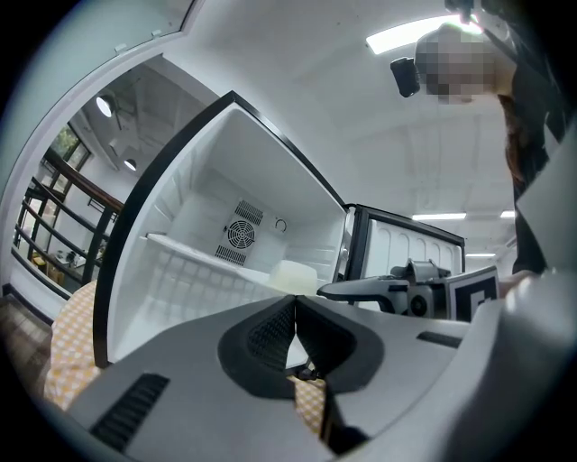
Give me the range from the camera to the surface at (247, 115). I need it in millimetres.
186 millimetres.
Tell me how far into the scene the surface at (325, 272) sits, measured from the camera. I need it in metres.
0.336 metres.
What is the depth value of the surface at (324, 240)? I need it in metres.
0.383 metres.
